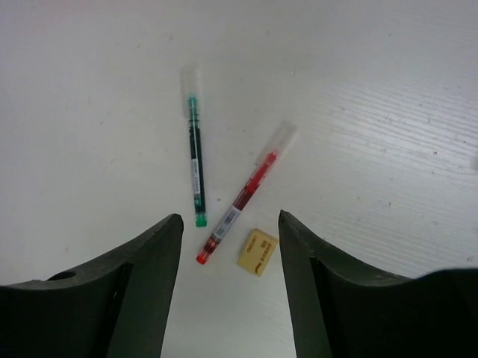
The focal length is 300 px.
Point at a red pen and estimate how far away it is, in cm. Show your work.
Position in the image: (279, 142)
Edges: (199, 262), (291, 124)
Apparent size = sqrt((291 - 199)^2 + (262 - 124)^2) = 166 px
Real size ≈ 13.9 cm
Distance from the camera = focal length * real size / apparent size = 300 * 13.9 / 166 = 25.1 cm
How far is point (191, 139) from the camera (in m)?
0.254
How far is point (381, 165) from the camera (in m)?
0.228
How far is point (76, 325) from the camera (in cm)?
5.7
